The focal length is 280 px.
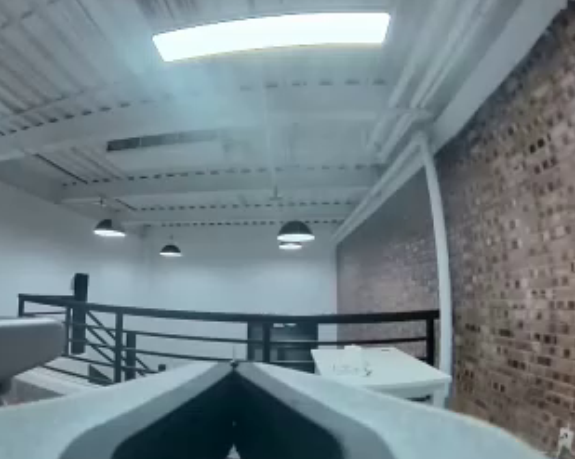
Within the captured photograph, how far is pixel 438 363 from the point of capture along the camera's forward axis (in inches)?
97.09

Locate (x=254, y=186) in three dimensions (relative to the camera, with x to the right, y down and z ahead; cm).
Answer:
(-51.5, -67.2, 435.9)

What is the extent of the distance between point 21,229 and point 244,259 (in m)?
4.70

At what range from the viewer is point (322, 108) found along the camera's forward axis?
2.46 m

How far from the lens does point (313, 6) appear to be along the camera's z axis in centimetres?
168.0

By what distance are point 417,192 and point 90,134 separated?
363.8 centimetres

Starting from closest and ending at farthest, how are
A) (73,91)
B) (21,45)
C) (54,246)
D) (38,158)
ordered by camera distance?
1. (21,45)
2. (73,91)
3. (38,158)
4. (54,246)

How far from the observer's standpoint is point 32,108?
7.220 feet

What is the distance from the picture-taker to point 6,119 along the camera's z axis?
7.430ft

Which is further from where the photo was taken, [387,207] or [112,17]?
[387,207]

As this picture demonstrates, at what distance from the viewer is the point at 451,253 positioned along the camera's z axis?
241.5 cm

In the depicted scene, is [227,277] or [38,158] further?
[227,277]

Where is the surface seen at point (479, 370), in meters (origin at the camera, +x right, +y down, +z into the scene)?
(1.452, 1.039, 1.843)

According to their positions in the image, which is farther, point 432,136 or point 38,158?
point 38,158

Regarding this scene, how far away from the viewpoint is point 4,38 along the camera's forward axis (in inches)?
51.56

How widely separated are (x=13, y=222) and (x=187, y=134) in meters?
3.53

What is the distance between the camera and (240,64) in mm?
2175

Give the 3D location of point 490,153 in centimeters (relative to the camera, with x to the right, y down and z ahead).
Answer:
(147.1, -52.6, 182.9)

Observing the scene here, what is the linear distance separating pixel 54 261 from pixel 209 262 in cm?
340.9

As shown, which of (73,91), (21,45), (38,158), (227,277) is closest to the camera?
(21,45)

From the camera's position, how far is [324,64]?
2.26 metres

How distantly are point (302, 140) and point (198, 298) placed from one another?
4.59m

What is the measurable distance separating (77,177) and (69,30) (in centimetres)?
342.0
